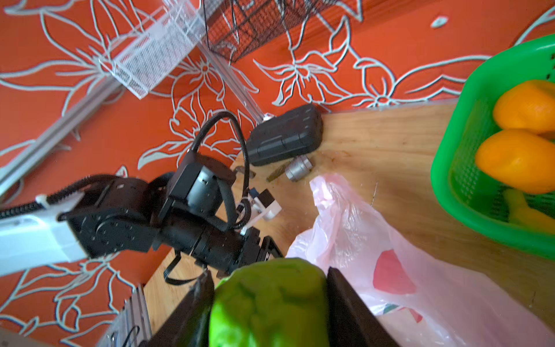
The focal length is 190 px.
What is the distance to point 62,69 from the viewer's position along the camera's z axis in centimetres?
50.3

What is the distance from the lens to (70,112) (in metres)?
0.51

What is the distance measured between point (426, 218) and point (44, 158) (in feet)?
2.78

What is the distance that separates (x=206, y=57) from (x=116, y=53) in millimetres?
266

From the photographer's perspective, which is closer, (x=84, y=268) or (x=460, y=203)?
(x=460, y=203)

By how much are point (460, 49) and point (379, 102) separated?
17.5 cm

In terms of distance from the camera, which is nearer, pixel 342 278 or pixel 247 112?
pixel 342 278

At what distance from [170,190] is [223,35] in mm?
588

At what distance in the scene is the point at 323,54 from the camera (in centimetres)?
50.4

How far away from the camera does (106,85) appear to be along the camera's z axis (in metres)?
0.55

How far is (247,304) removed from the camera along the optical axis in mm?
71

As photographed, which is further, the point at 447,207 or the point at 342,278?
the point at 447,207

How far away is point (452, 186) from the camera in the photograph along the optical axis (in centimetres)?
21.9

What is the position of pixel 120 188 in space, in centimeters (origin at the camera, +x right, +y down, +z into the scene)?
(-18.6, 2.0, 23.8)

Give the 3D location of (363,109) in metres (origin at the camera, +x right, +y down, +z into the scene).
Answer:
(0.244, -0.152, 0.520)

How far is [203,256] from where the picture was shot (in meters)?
0.27

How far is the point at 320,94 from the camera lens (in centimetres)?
60.6

